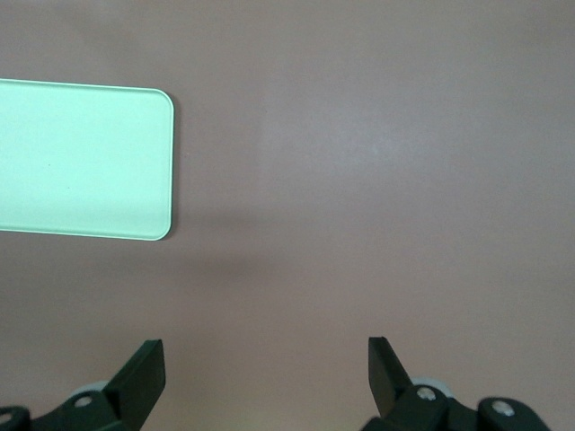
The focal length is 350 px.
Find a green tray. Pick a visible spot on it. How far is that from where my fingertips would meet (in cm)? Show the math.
Where the fingertips would meet: at (266, 343), depth ~ 16.4 cm
Green tray: at (86, 150), depth ~ 61.4 cm
Ahead = object depth - fingertip depth = 61.4 - 16.4 = 45.0 cm
Right of the fingertips ~ -35.0 cm
Down from the fingertips ~ -17.8 cm
Distance = sqrt(ahead**2 + right**2 + down**2) = sqrt(45.0**2 + (-35.0)**2 + (-17.8)**2) = 59.7 cm
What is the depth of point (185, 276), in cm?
64.5
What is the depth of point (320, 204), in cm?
62.3
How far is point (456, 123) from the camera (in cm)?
59.9
